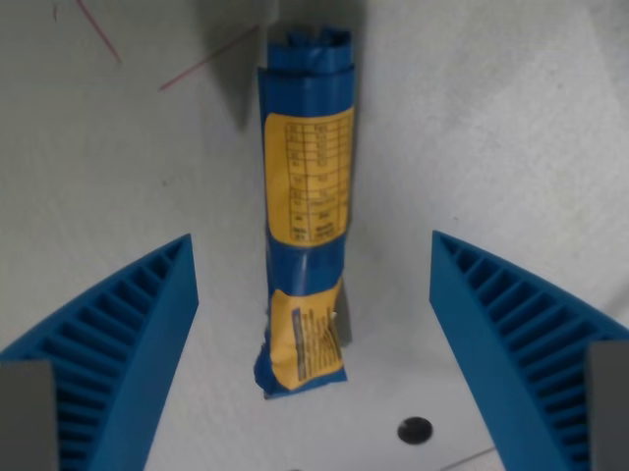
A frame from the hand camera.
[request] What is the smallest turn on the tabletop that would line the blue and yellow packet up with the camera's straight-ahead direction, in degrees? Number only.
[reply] 1
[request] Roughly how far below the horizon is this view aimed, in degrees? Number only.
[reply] 65
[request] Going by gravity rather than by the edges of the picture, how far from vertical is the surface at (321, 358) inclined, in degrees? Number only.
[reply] 60
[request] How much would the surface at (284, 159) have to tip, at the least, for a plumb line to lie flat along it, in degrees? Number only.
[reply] 54
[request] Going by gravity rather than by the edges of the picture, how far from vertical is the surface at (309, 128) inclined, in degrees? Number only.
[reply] 78
